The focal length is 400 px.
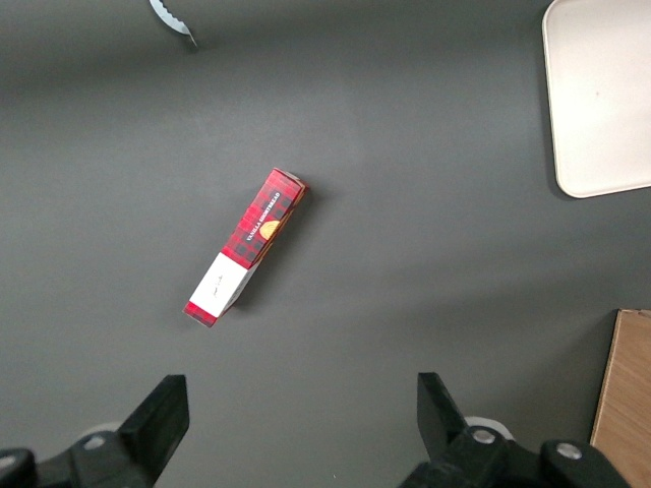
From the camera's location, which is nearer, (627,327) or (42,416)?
(627,327)

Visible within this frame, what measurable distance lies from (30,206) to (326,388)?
504 mm

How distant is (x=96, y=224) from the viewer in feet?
1.845

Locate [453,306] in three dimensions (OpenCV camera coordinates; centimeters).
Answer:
(18.1, 8.3, 57.1)

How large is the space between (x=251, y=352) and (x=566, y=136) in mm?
536

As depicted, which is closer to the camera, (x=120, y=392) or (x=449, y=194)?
(x=449, y=194)

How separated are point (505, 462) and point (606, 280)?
0.585 m

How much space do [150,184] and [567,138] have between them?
1.892 feet

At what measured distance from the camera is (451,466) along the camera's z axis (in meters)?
0.086

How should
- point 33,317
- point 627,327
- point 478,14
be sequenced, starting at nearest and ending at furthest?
point 478,14 → point 627,327 → point 33,317

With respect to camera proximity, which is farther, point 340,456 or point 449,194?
point 340,456

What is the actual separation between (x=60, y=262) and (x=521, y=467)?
649 mm

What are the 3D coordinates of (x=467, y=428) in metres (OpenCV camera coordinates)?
(0.036, 0.047, 0.103)

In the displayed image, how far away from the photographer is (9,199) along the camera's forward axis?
0.561 metres

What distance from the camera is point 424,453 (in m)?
0.647

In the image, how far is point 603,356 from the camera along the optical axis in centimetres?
57.5

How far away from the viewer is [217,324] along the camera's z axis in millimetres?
596

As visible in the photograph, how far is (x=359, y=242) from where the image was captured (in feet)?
1.833

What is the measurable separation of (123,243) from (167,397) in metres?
0.508

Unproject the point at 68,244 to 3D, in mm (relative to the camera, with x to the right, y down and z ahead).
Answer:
(-376, -7, 568)

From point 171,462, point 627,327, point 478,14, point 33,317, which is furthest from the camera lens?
point 171,462

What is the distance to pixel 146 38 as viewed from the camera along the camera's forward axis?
1.709 feet

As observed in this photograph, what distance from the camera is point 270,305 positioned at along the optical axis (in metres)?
0.576
